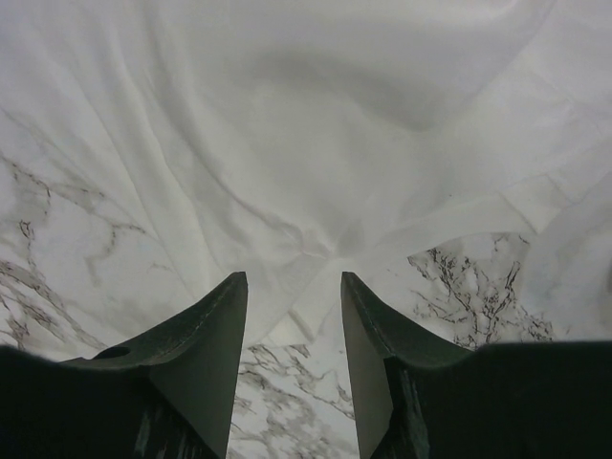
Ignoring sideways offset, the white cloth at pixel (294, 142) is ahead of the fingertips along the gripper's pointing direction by 76 mm.
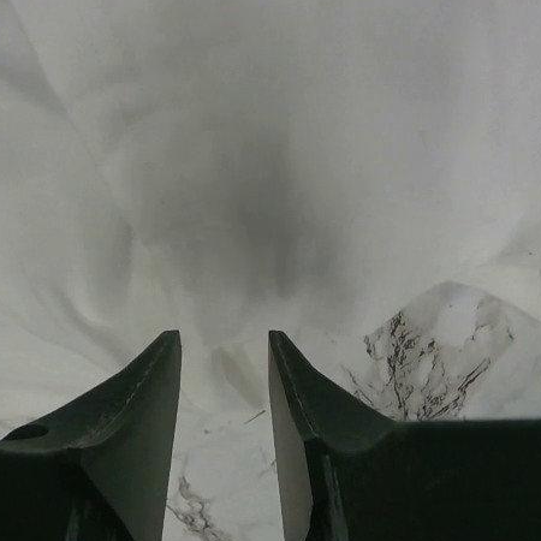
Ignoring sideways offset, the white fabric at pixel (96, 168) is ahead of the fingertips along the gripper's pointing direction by 42 mm.
